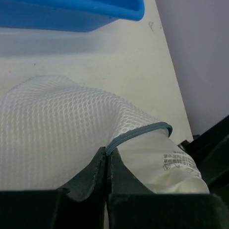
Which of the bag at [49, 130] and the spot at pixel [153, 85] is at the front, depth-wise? bag at [49, 130]
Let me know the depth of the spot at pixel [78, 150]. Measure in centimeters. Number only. 17.5
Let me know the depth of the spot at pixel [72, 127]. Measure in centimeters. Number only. 18.0
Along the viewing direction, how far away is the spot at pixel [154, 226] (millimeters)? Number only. 30
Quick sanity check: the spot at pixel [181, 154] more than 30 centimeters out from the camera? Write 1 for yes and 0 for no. 0
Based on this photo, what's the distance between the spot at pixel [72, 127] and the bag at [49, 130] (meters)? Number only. 0.023
